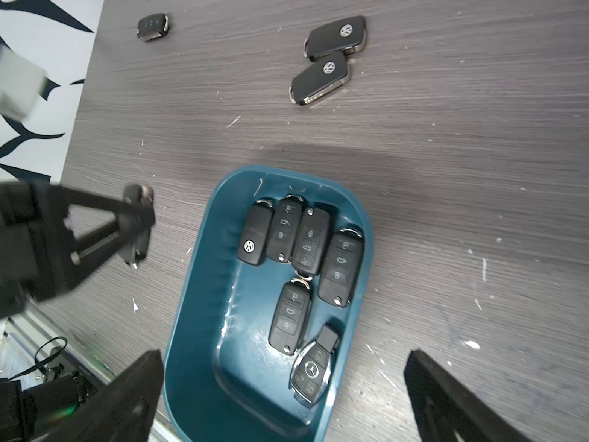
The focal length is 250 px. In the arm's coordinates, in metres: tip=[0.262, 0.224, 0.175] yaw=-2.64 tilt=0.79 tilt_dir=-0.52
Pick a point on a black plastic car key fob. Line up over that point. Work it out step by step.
Black plastic car key fob: pixel (253, 237)
Spot straight below the gripper: (356, 318)
Gap right in the picture ≈ -0.118 m
Gap up in the picture ≈ 0.064 m
Picture right, in the arm's axes = (cos(yaw), sin(yaw)) = (cos(-2.64), sin(-2.64)) = (-0.877, -0.481)
Picture up, in the arm's axes = (-sin(yaw), cos(yaw)) = (0.481, -0.877)
Move = gap right * picture right + gap up * picture up = -0.118 * (-0.877, -0.481) + 0.064 * (0.481, -0.877) = (0.134, 0.001) m
New position = tip + move = (0.262, 0.224) + (0.134, 0.001) = (0.396, 0.225) m
Length of the move = sqrt(0.134^2 + 0.001^2) = 0.134 m
Lined up already (within 0.02 m)? 0.134 >= 0.02, so no
